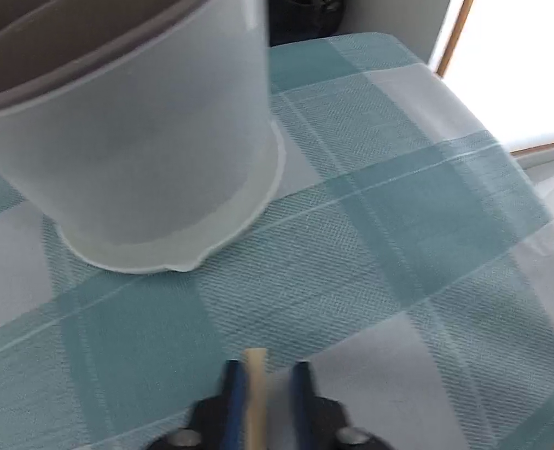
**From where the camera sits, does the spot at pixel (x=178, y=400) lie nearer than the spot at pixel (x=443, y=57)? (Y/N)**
Y

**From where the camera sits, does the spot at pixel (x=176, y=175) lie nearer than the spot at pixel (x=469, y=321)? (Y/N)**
Y

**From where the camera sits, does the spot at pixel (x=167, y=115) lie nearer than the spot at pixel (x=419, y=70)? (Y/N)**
Y

